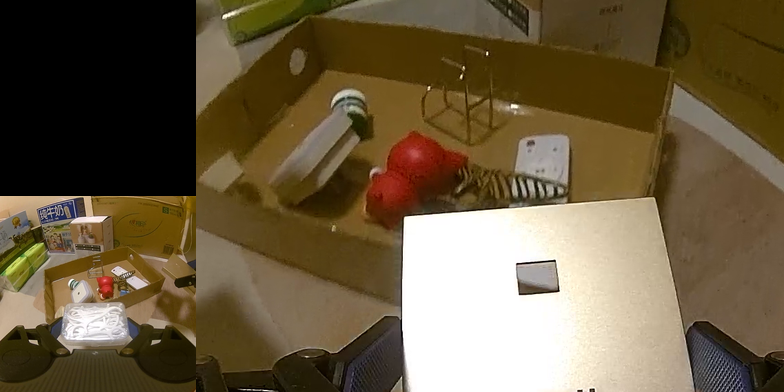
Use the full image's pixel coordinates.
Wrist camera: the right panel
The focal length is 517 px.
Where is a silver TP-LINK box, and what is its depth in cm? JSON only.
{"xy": [546, 334], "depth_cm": 13.0}
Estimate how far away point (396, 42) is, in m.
0.414
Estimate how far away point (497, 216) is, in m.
0.149
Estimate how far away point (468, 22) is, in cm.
53.0
